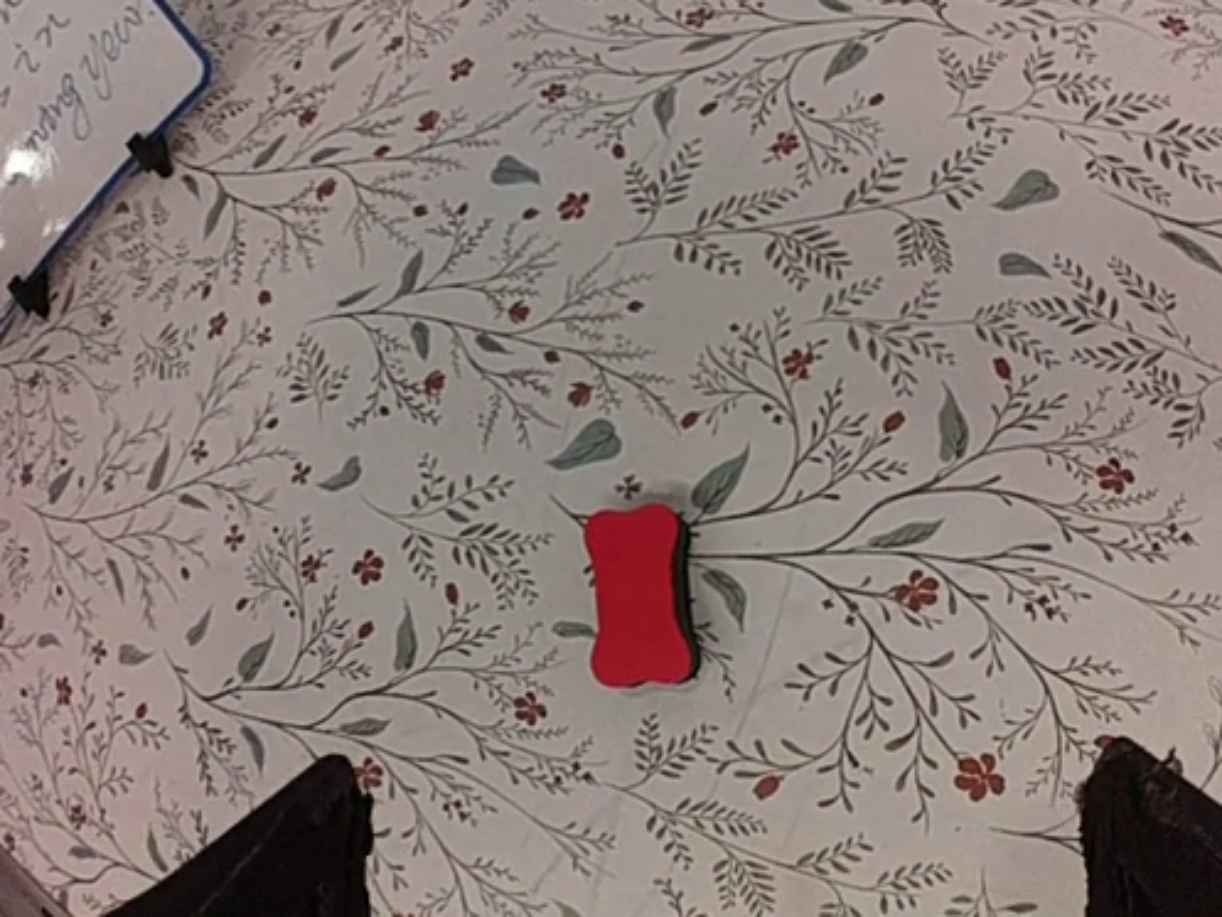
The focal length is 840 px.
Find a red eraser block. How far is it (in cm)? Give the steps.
Location: (638, 547)
Edge pixels: (632, 509), (647, 681)
Apparent size = sqrt((647 - 632)^2 + (681 - 509)^2) = 173 px
True size: about 6.6 cm
Depth = focal length * true size / apparent size = 840 * 6.6 / 173 = 32.0 cm
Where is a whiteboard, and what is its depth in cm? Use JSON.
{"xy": [62, 60], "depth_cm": 45.4}
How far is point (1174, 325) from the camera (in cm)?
31.7
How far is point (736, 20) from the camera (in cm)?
42.8
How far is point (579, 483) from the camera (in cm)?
35.2
